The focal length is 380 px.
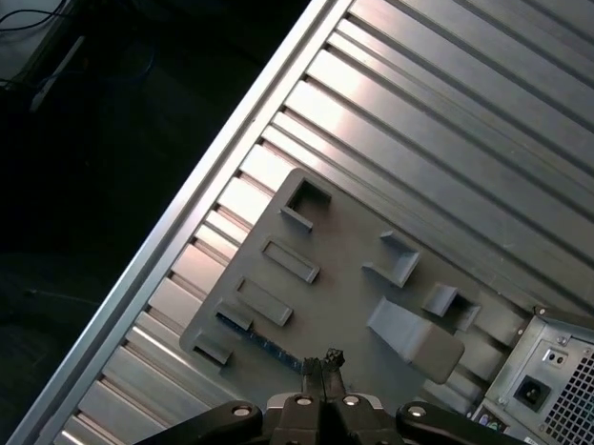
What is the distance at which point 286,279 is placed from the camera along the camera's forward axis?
0.359 m

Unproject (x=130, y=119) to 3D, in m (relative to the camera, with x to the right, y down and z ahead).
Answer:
(-0.523, -0.323, 1.178)

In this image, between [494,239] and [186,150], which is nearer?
[494,239]

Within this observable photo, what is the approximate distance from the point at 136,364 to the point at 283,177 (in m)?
0.230

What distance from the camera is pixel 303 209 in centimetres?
36.6

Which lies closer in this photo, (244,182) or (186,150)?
(244,182)

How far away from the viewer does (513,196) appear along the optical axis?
0.371 meters

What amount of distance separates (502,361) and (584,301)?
10.0 cm

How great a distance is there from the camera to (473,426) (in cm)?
10.1

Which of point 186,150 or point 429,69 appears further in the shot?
point 186,150

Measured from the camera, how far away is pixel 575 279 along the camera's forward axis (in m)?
0.366

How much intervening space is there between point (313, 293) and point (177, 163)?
92.4 centimetres

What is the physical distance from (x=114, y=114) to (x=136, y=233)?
384mm

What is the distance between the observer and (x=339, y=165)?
374 millimetres

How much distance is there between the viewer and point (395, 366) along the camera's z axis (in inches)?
14.01

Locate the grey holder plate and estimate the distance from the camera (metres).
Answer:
[345,278], 0.359 metres

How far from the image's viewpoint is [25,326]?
3.746ft

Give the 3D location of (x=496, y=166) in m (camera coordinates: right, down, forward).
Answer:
(0.198, -0.056, 0.373)
